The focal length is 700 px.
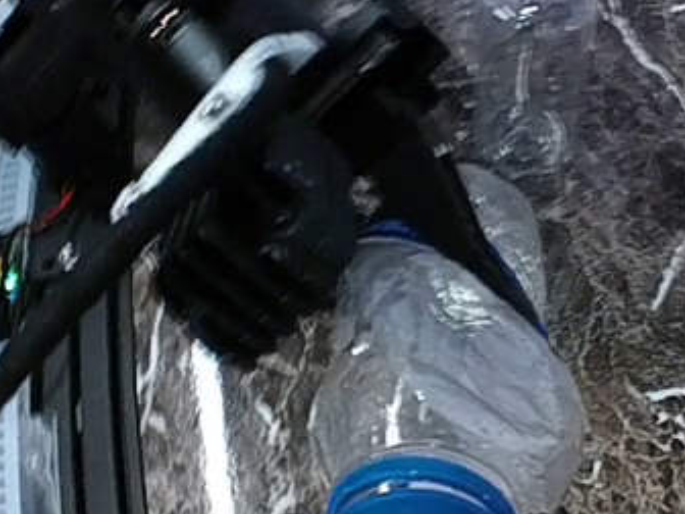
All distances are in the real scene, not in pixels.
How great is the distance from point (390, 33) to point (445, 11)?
1.248ft

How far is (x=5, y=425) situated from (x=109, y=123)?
0.23m

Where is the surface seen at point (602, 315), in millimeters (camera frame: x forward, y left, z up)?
(395, -154, -36)

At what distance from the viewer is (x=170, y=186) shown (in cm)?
10.7

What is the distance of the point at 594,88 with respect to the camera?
0.47 meters

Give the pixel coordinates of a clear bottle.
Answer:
(451, 366)

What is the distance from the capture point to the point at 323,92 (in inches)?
6.87

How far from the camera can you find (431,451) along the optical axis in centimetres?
11.2

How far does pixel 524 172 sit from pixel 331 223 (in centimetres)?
35.2

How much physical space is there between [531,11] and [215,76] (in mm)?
208

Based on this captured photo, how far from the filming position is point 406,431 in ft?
0.40

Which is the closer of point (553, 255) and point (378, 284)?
point (378, 284)

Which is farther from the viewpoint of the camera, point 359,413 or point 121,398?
point 121,398

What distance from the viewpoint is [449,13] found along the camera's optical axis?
0.52m

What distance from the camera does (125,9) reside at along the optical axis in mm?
190

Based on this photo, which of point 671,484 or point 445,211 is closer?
point 445,211

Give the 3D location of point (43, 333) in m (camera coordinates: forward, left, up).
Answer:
(0.104, 0.047, -0.013)

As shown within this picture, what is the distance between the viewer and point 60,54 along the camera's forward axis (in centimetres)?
39.1
